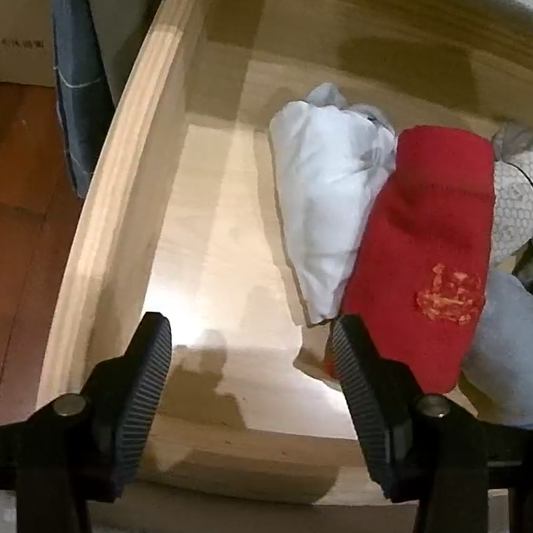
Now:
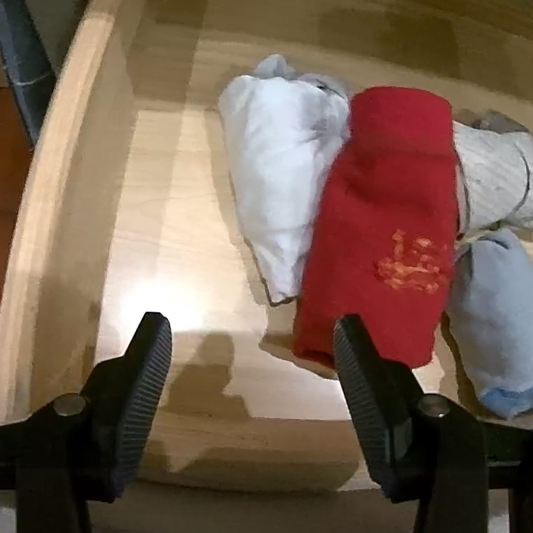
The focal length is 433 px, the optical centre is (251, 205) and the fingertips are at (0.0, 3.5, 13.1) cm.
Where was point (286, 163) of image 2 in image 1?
[337, 191]
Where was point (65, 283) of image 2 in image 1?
[118, 291]
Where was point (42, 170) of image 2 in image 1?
[106, 178]
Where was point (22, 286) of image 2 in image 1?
[81, 290]
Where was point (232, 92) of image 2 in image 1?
[286, 117]
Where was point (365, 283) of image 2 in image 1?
[403, 311]
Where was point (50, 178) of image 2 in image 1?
[114, 187]
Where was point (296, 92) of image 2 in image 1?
[348, 122]
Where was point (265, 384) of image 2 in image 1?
[289, 400]
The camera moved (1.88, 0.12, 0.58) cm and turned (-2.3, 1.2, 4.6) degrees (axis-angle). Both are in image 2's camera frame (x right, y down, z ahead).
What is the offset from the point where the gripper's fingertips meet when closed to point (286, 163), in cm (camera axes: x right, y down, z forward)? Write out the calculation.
Match in image 1: (337, 191)
Lens distortion: small
Without the rotation = (337, 191) rotated by (2.3, -1.2, -4.6) degrees = (326, 167)
Parallax in x = 326 - 286 = 40 px
Pixels from centre = 326 - 251 = 75 px
Depth = (focal length × move right - pixels from centre × move ahead) / parallax = (433 × 1.88 - 75 × 0.58) / 40 = (814.04 - 43.5) / 40 = 770.54 / 40 = 19.3 cm
Right of the camera = (x - centre x) × depth / focal length = (286 - 251) × 19.3 / 433 = 1.6 cm
Down from the camera = (y - centre y) × depth / focal length = (163 - 205) × 19.3 / 433 = -1.9 cm
Offset = (right, down, depth) - fingertips = (1.6, -1.9, 19.3) - (0.0, 3.5, 13.1) = (1.6, -5.4, 6.2) cm
If I closed now, would that point be between the fingertips? no
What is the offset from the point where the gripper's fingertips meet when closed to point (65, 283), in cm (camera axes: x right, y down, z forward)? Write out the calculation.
Match in image 1: (118, 291)
Lens distortion: too large to triangulate
Depth ≈ 15.2 cm
Right of the camera ≈ -7.1 cm
Down from the camera ≈ 3.0 cm
Offset = (right, down, depth) - fingertips = (-7.1, 3.0, 15.2) - (0.0, 3.5, 13.1) = (-7.1, -0.5, 2.1) cm
If I closed now, would that point be between the fingertips? no
